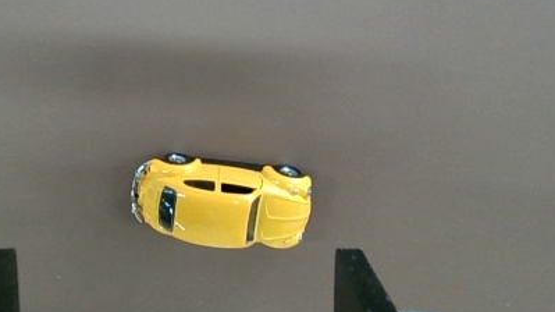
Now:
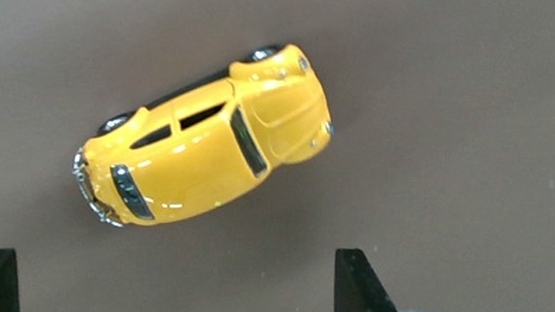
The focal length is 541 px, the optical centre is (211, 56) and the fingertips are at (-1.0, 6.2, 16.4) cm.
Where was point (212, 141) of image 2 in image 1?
[235, 208]
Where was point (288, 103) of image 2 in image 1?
[288, 210]
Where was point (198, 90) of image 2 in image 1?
[238, 169]
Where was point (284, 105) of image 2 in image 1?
[285, 210]
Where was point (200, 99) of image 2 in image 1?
[239, 177]
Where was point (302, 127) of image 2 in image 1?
[286, 228]
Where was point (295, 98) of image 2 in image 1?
[293, 209]
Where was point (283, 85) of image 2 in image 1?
[291, 198]
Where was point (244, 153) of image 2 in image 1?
[247, 225]
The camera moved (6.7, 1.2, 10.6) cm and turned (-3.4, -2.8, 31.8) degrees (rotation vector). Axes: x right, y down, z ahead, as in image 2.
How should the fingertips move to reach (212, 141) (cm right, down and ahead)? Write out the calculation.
Same point in image 1: (235, 208)
Lens distortion: small
Without the rotation = (235, 208) rotated by (3.4, 2.8, -31.8) degrees = (327, 134)
Disparity in x = 327 - 212 = 115 px
Pixels from centre = 327 - 211 = 116 px
Depth = (focal length · move right - pixels from centre · move ahead) / disparity = (541 · 6.7 - 116 · 10.6) / 115 = (3624.7 - 1229.6) / 115 = 2395.1 / 115 = 20.8 cm
Right of the camera = (x - centre x) · depth / focal length = (212 - 211) · 20.8 / 541 = 0.0 cm
Down from the camera = (y - centre y) · depth / focal length = (141 - 56) · 20.8 / 541 = 3.3 cm
Offset = (right, down, depth) - fingertips = (0.0, 3.3, 20.8) - (-1.0, 6.2, 16.4) = (1.0, -2.9, 4.4) cm
Between the fingers? no
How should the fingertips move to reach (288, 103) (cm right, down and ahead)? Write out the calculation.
Same point in image 1: (288, 210)
Lens distortion: small
Without the rotation = (288, 210) rotated by (3.4, 2.8, -31.8) degrees = (374, 109)
Disparity in x = 374 - 288 = 86 px
Pixels from centre = 374 - 211 = 163 px
Depth = (focal length · move right - pixels from centre · move ahead) / disparity = (541 · 6.7 - 163 · 10.6) / 86 = (3624.7 - 1727.8) / 86 = 1896.9 / 86 = 22.1 cm
Right of the camera = (x - centre x) · depth / focal length = (288 - 211) · 22.1 / 541 = 3.1 cm
Down from the camera = (y - centre y) · depth / focal length = (103 - 56) · 22.1 / 541 = 1.9 cm
Offset = (right, down, depth) - fingertips = (3.1, 1.9, 22.1) - (-1.0, 6.2, 16.4) = (4.1, -4.3, 5.7) cm
Between the fingers? no
